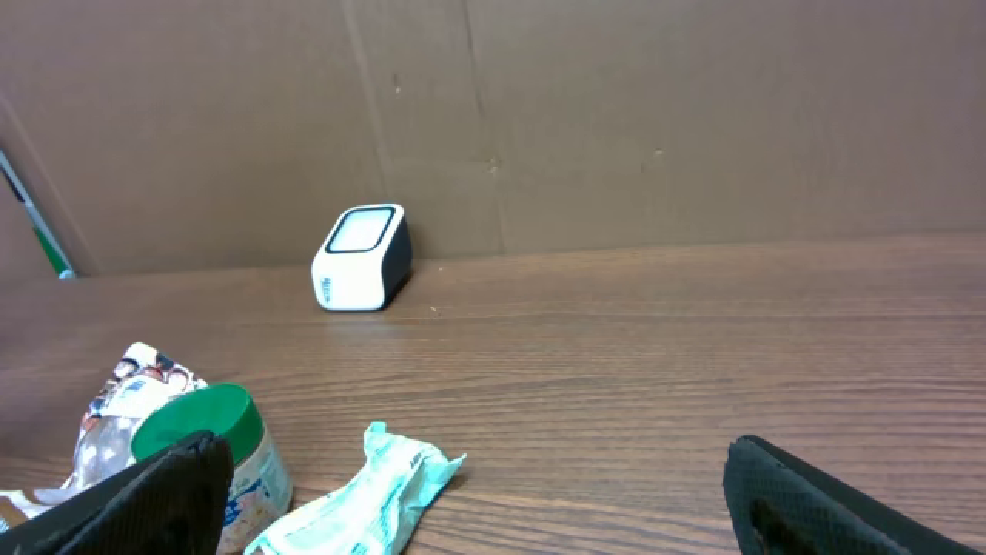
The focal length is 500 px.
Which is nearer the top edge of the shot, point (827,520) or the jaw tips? The jaw tips
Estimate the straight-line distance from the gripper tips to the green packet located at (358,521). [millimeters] 220 mm
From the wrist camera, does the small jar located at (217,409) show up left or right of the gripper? Left
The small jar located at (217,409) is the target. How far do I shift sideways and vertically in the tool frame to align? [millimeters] Left 164 mm / down 126 mm
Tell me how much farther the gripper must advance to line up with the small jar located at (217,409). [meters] 0.166 m
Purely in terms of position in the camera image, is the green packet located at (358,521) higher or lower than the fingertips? Lower
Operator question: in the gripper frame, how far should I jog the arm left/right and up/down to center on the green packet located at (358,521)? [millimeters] Left 73 mm / down 168 mm
